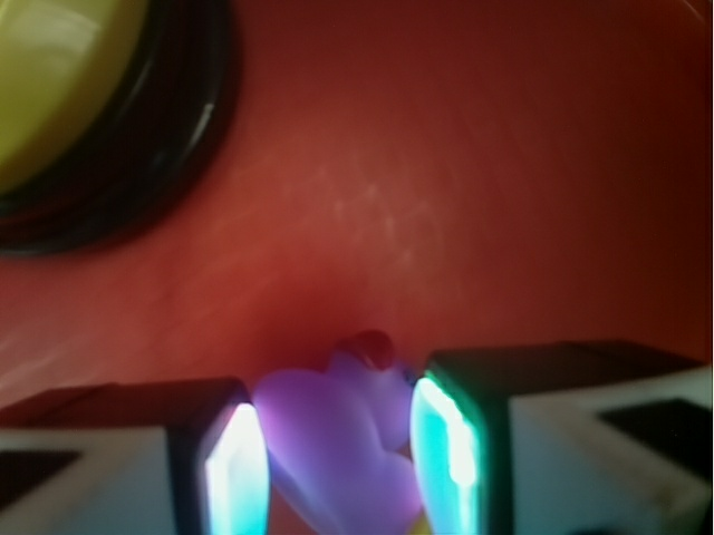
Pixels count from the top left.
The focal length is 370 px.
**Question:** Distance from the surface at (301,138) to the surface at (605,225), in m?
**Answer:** 0.094 metres

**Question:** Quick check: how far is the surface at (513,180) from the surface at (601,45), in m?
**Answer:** 0.055 metres

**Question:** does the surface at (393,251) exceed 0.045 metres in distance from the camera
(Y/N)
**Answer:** Y

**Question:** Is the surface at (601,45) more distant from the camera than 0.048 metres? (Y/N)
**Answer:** Y

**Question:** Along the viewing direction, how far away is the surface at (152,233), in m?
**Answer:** 0.101 metres

